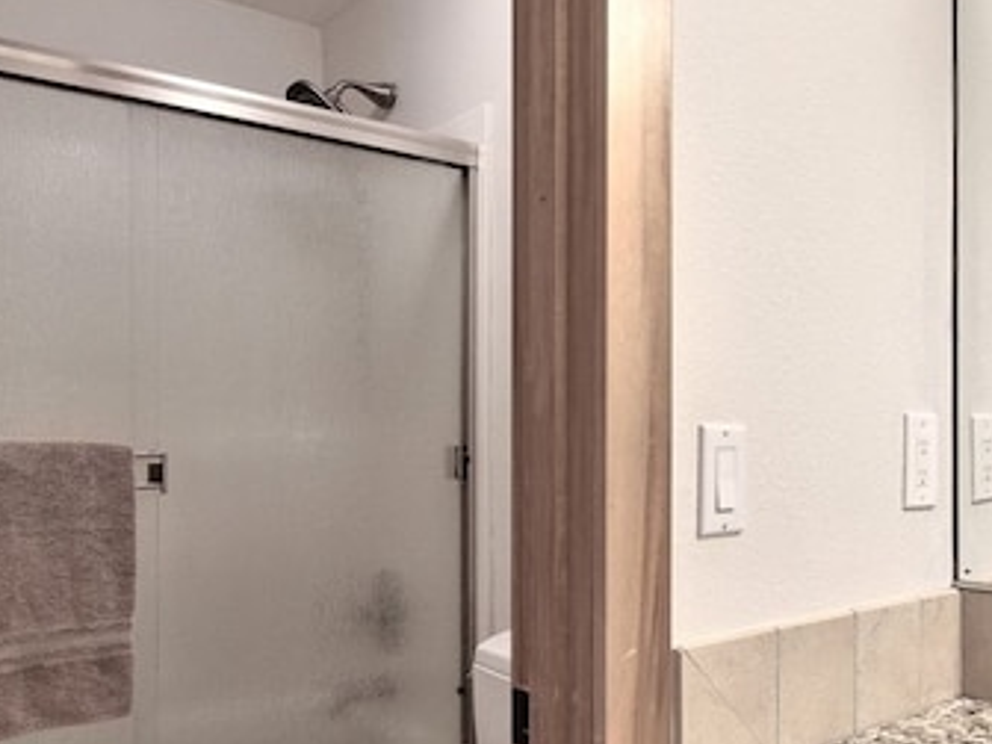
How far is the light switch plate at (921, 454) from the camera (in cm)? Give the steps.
Edge pixels: (922, 411), (920, 511)
Physical span ≈ 12.2 cm
Span in the image = √((922 − 920)² + (511 − 411)²) = 100 px
Focal length ≈ 860 px
Distance from the camera = focal length × physical span / span in the image = 860 × 12.2 / 100 = 104.9 cm
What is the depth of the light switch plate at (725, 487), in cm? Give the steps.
Edge pixels: (722, 422), (721, 537)
Physical span ≈ 10.7 cm
Span in the image = √((722 − 721)² + (537 − 422)²) = 115 px
Distance from the camera = focal length × physical span / span in the image = 860 × 10.7 / 115 = 80.0 cm
